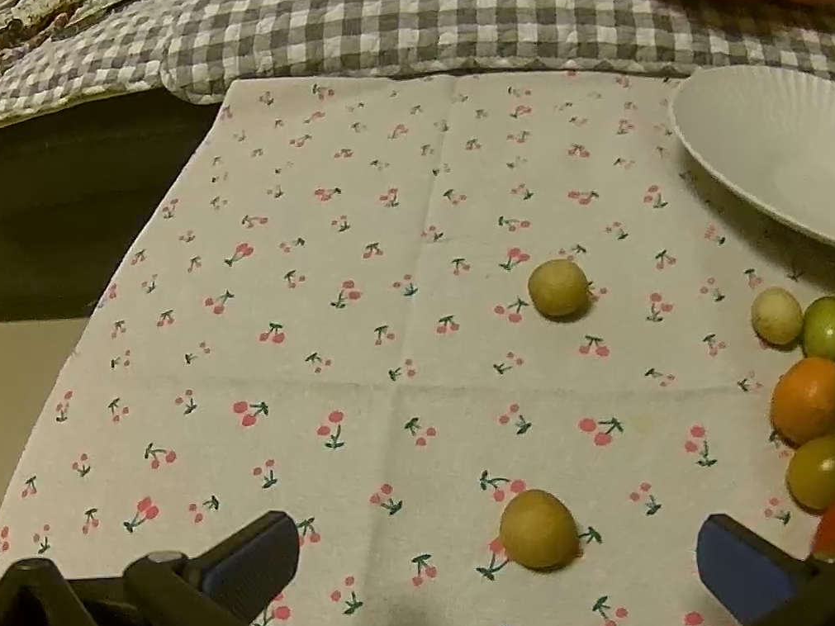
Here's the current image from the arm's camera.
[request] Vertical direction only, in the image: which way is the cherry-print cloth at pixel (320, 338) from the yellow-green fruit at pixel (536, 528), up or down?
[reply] up
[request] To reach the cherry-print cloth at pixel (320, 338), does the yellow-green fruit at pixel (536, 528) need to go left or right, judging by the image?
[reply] left
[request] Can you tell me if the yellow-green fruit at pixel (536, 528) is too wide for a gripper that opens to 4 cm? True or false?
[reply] False
